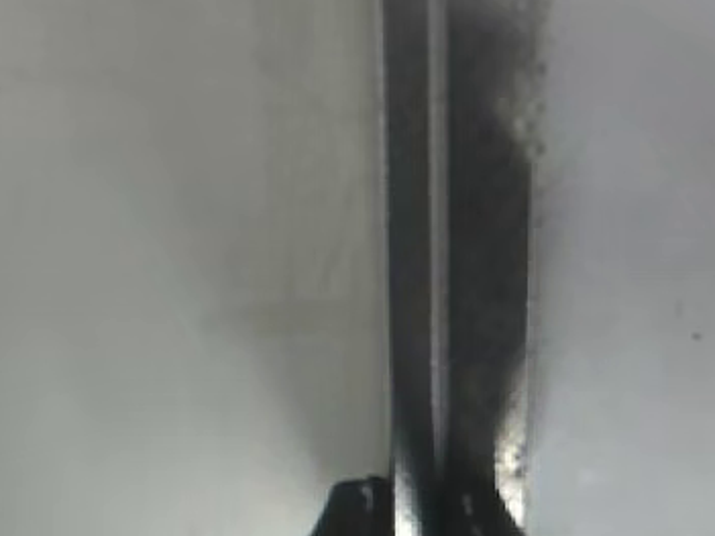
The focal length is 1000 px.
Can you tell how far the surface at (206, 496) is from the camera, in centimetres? Around 13.4 centimetres
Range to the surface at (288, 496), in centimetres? Around 13.3 centimetres
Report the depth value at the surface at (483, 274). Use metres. Around 0.121 metres
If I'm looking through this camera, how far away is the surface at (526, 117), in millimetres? Around 114 millimetres
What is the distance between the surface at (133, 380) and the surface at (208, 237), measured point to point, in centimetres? Around 2.2 centimetres
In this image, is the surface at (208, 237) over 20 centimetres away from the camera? No
